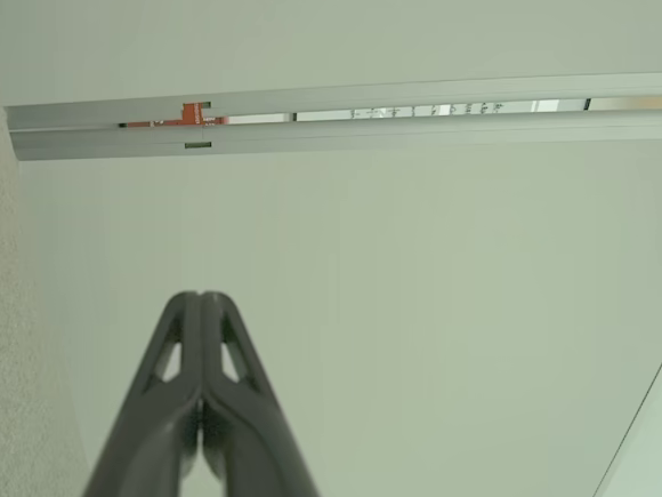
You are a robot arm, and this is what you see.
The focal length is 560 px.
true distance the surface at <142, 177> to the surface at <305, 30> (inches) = 11
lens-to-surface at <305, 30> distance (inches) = 26
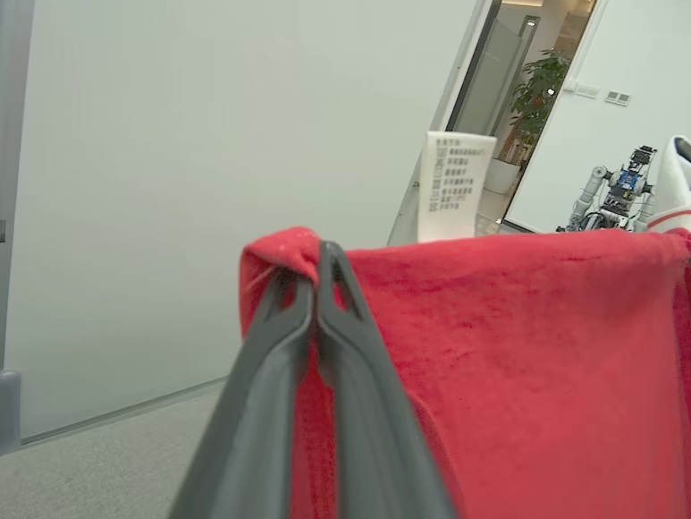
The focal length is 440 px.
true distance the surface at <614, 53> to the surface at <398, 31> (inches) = 130
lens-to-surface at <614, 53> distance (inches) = 132
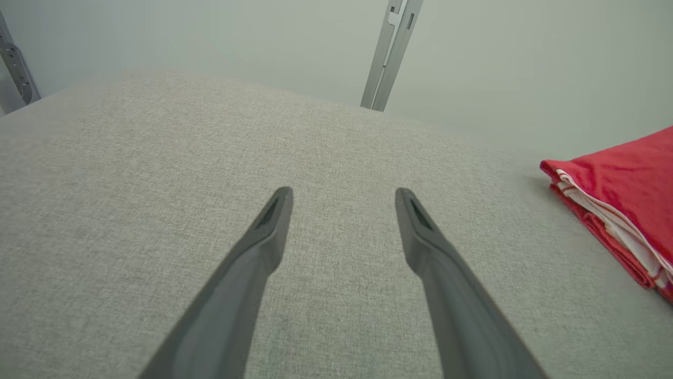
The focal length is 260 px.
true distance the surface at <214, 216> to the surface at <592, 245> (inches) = 15
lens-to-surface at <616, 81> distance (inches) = 28
